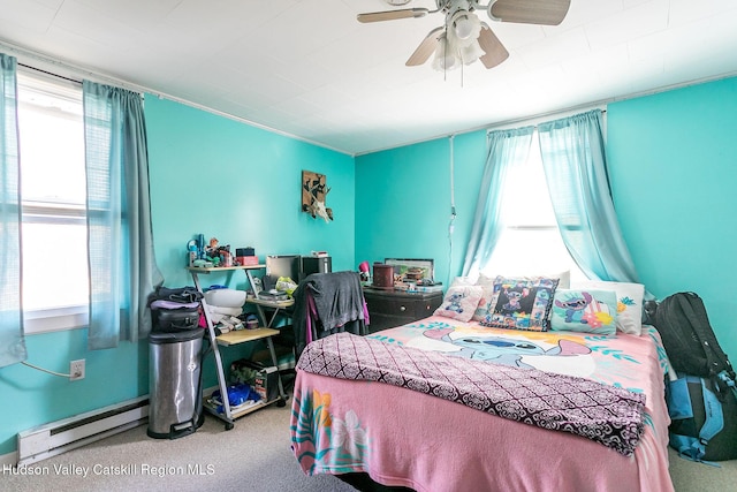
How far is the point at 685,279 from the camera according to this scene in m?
2.56

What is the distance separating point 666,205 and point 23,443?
14.8ft

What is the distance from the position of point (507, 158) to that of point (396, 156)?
1314mm

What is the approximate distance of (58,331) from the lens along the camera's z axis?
224 cm

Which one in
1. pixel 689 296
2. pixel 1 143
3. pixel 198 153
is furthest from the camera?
pixel 198 153

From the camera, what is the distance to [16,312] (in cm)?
203

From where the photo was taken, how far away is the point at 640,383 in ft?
4.92

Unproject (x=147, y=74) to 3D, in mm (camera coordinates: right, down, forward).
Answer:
(-1522, -1184, 2424)

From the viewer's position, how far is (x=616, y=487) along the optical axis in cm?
96

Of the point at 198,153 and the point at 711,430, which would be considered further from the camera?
the point at 198,153

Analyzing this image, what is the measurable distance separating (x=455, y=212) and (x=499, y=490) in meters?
2.85

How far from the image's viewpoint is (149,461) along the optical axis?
2.08m

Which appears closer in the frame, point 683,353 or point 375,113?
point 683,353

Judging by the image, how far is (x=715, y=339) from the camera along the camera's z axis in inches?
90.0

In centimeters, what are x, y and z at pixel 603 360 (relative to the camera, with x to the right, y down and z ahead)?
(121, 59, 180)

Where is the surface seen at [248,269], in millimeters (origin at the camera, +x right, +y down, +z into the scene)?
(-1086, 208, 3168)

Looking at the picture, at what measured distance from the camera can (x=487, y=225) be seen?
3373mm

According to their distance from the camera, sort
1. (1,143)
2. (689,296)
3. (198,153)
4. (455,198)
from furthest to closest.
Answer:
(455,198) → (198,153) → (689,296) → (1,143)

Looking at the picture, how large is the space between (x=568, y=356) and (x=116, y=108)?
325 cm

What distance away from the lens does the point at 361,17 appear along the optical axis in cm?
143

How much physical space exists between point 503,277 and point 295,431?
2.01 metres

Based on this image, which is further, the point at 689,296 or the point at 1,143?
the point at 689,296

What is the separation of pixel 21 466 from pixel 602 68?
4.31 metres
